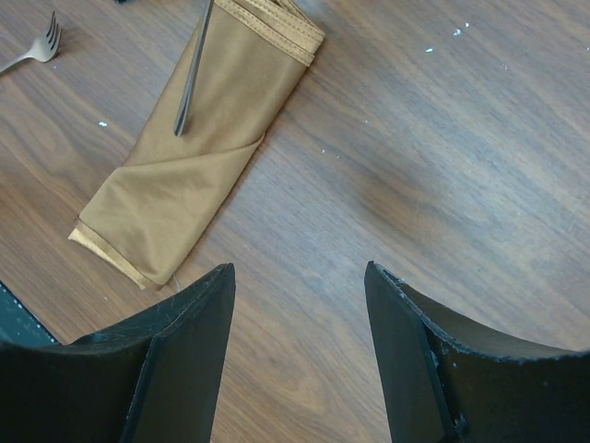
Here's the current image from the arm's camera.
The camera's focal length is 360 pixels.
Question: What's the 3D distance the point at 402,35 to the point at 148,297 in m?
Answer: Looks like 0.306 m.

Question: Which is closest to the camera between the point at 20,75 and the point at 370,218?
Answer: The point at 370,218 is the nearer one.

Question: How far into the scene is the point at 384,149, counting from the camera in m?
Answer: Around 0.260 m.

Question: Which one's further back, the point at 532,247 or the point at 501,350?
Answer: The point at 532,247 is further.

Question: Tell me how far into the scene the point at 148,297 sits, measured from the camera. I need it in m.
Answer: I'd say 0.342 m.

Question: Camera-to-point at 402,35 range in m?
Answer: It's about 0.245 m away.

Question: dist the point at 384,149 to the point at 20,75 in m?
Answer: ~0.355 m

